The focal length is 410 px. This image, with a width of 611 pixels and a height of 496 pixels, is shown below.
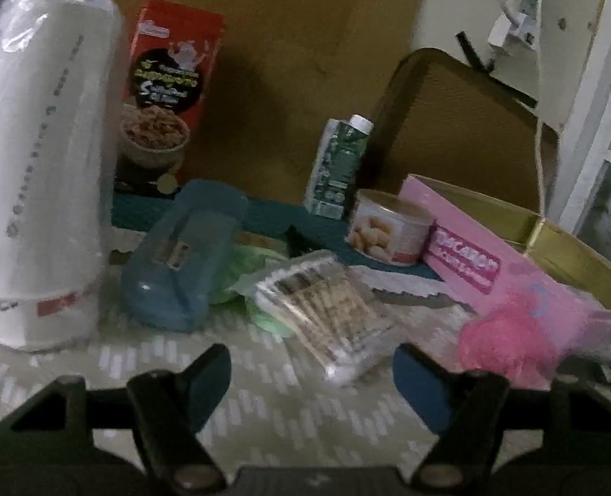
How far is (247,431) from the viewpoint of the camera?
163mm

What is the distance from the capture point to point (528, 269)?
0.985ft

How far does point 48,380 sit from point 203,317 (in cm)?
9.0

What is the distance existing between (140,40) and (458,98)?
42.2 centimetres

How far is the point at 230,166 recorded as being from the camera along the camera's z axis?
496 mm

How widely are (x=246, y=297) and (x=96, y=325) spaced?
88mm

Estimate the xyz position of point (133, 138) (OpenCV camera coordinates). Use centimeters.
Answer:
(-15.9, -10.0, 34.8)

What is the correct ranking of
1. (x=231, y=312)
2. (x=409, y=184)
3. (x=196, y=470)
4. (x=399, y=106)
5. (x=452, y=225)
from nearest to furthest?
1. (x=196, y=470)
2. (x=231, y=312)
3. (x=452, y=225)
4. (x=409, y=184)
5. (x=399, y=106)

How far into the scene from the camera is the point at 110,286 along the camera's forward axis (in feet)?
0.722

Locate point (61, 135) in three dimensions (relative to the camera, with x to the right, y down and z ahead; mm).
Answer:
(-95, -44, 136)

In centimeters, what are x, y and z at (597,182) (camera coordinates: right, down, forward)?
(54.5, -12.6, 62.5)

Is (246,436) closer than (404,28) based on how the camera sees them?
Yes

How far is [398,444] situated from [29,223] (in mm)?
193

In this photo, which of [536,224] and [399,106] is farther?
[536,224]

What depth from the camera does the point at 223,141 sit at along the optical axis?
481 mm

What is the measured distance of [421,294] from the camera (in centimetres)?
34.6

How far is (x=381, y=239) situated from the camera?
38.5cm

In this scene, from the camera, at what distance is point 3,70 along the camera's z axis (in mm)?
114

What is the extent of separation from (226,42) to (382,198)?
25.2cm

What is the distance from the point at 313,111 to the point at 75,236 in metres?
0.392

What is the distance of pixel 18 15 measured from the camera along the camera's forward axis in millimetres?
109

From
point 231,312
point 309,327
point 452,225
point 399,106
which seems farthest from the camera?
point 399,106

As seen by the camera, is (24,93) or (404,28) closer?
(24,93)
